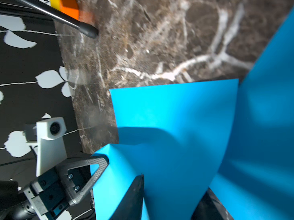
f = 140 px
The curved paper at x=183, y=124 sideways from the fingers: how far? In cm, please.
1.5 centimetres to the right

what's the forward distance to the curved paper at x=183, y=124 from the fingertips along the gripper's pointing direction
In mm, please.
37 millimetres

